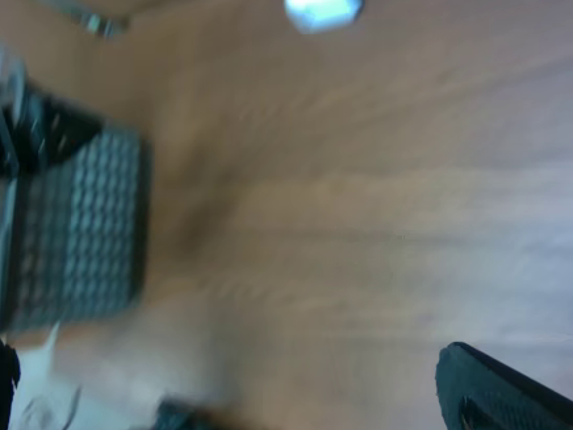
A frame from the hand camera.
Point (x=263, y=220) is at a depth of 64 centimeters.
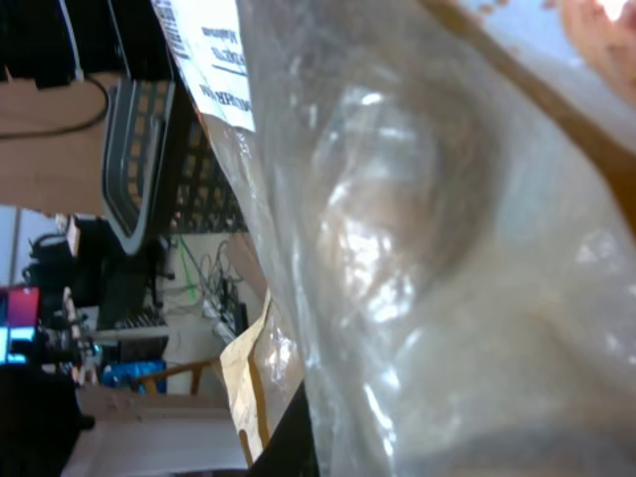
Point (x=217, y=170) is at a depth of 54 centimeters.
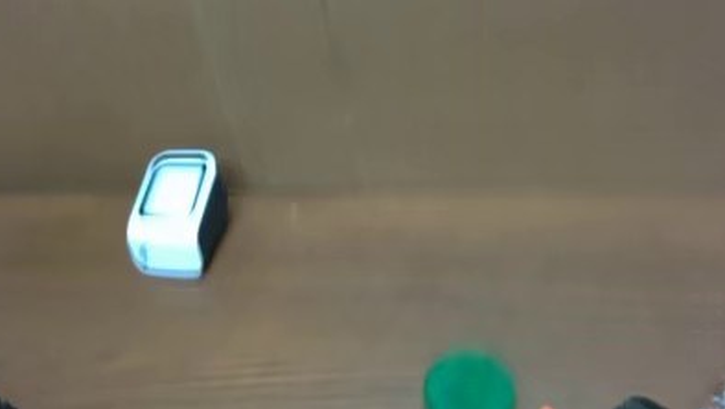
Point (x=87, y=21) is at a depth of 65 centimeters.
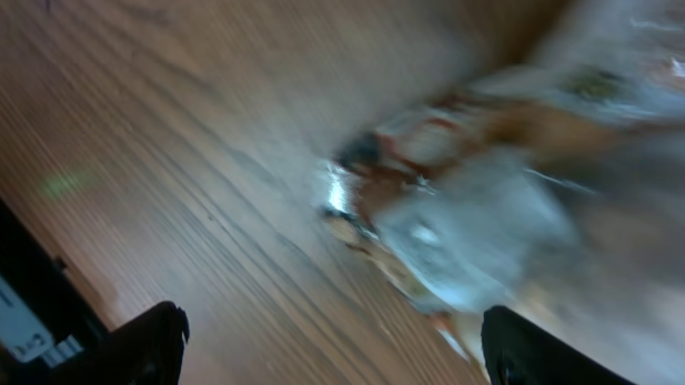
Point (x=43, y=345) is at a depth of 24 centimeters.
